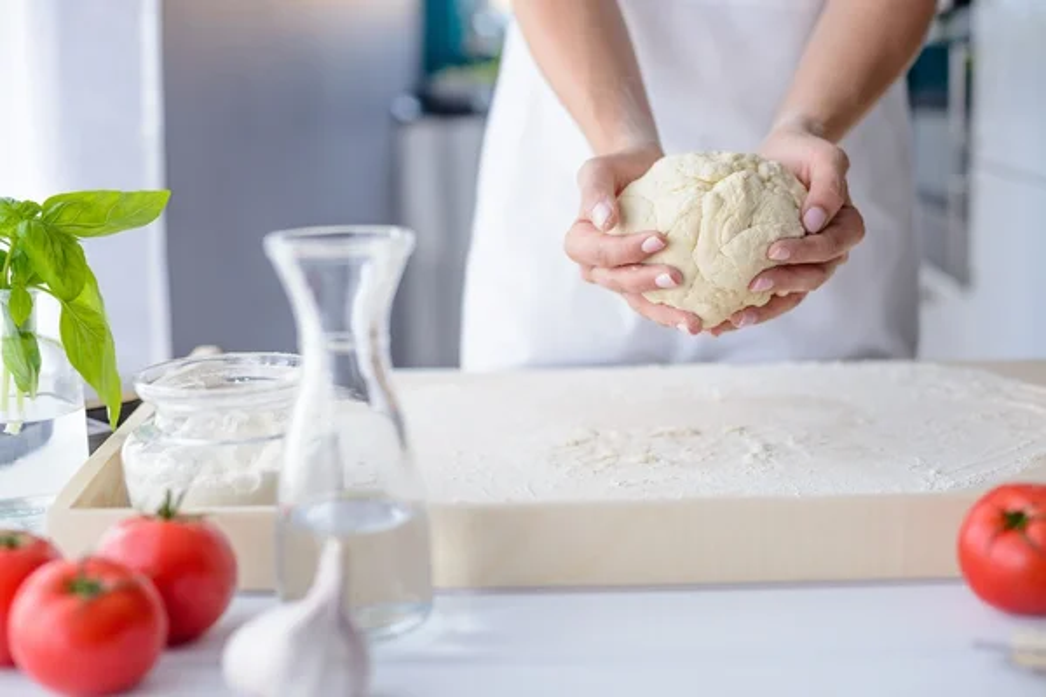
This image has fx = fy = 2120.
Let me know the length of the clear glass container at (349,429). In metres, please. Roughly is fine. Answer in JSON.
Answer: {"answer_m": 0.21}
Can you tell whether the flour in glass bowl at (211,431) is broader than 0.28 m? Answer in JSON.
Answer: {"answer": false}
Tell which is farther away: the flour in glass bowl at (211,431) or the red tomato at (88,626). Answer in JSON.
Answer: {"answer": "flour in glass bowl"}
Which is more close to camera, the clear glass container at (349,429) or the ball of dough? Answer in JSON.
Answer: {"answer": "clear glass container"}
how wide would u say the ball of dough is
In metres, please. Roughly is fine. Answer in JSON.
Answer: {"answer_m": 0.12}
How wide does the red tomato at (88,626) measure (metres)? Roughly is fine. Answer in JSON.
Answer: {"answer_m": 0.07}
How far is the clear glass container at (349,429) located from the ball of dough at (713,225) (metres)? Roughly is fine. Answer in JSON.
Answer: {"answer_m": 0.39}
